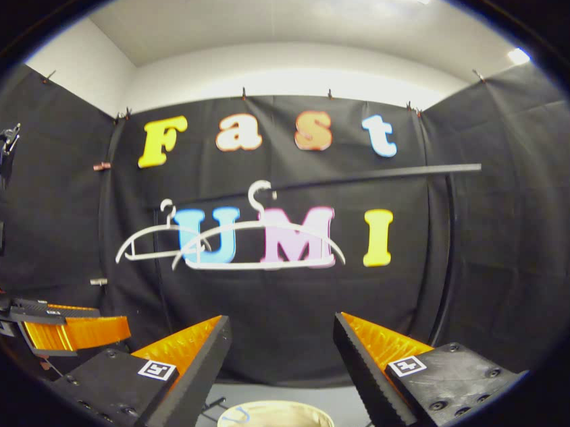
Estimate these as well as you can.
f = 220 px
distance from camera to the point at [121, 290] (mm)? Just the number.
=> 844
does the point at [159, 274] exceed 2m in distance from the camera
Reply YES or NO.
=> NO
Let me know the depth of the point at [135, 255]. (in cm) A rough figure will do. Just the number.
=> 90
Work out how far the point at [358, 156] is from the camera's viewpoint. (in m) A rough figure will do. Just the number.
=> 1.04
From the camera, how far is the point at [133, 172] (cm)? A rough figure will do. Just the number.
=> 95
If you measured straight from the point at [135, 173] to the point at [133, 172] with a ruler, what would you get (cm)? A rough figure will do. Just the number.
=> 2
